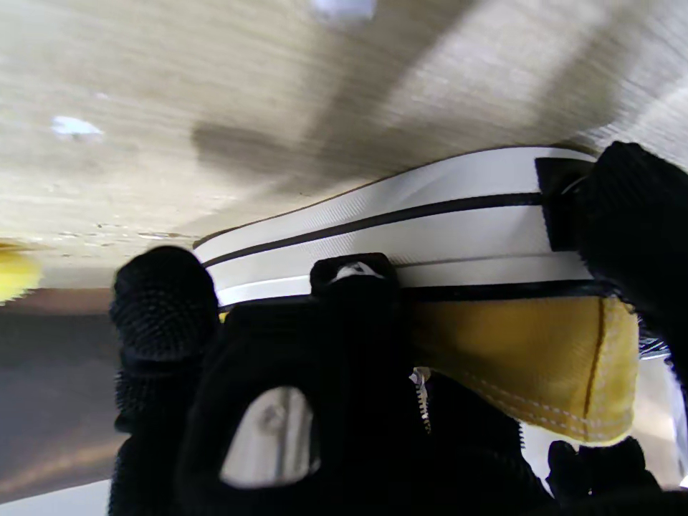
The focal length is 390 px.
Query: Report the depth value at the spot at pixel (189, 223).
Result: Looks like 14.8cm.
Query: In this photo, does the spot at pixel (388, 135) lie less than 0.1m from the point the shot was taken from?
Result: Yes.
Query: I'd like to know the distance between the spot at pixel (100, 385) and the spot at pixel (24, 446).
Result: Looks like 9.0cm.
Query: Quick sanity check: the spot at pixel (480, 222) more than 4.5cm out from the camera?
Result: Yes.
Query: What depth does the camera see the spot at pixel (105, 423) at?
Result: Roughly 47.0cm from the viewpoint.
